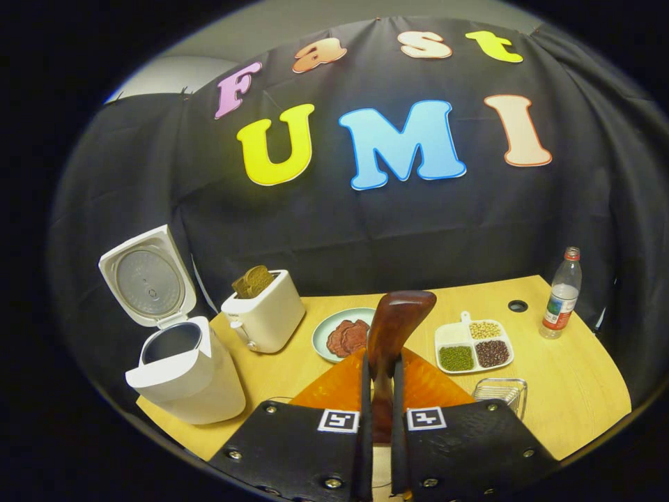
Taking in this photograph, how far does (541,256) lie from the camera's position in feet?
1.62

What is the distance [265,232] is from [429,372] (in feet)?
2.63

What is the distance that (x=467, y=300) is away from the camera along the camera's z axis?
49.9 centimetres

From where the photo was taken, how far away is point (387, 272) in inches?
28.13

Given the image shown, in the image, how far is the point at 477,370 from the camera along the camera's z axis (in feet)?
0.93

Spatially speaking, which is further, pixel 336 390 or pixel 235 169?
pixel 235 169

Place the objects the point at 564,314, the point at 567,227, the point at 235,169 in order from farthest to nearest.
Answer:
1. the point at 235,169
2. the point at 567,227
3. the point at 564,314

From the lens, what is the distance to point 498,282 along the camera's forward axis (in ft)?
1.71

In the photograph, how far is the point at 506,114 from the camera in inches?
15.70

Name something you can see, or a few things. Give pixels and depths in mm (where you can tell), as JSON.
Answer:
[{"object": "white toaster", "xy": [264, 317], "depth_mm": 503}, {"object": "wire holder", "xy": [502, 394]}, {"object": "open cooker", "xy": [175, 370]}, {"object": "water bottle", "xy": [562, 292]}, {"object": "dark wooden spoon", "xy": [394, 321], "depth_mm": 95}]

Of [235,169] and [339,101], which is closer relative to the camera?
[339,101]

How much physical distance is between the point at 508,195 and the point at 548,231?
0.20 m

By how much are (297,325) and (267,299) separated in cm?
15.6

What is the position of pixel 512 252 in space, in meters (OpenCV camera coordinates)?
(0.543, 0.001, 0.533)

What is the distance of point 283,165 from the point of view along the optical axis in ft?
2.33

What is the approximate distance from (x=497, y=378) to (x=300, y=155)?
84.3cm

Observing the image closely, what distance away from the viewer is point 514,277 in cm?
55.4

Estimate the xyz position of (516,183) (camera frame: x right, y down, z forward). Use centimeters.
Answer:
(51.4, -23.2, 46.4)
